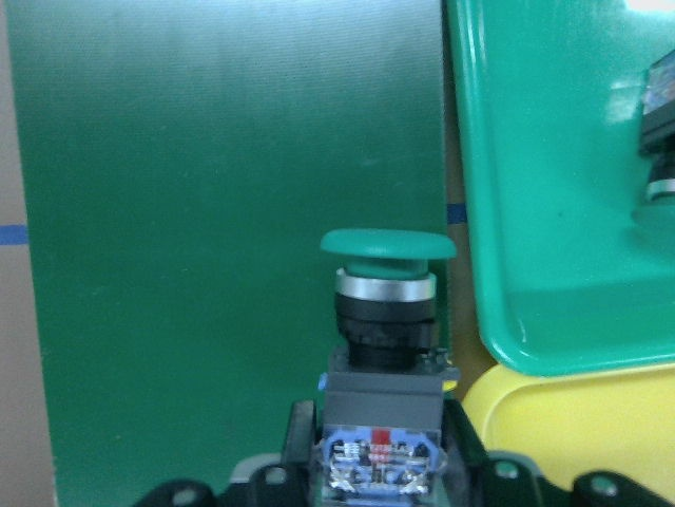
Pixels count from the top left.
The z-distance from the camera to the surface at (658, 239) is 24 cm.
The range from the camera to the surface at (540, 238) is 24 cm.
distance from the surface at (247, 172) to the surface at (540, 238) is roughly 15 cm
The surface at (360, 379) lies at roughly 14 cm from the camera.
